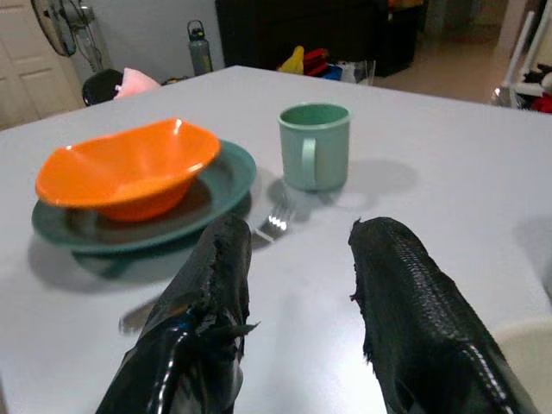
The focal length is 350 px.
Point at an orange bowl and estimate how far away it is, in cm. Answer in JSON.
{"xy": [133, 174], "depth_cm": 42.1}
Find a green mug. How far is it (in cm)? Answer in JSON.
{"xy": [313, 128], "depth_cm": 35.2}
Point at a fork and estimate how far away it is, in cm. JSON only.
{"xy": [274, 226], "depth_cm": 34.2}
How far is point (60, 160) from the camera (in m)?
0.38
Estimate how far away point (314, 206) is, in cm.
36.6
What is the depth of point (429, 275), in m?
0.07
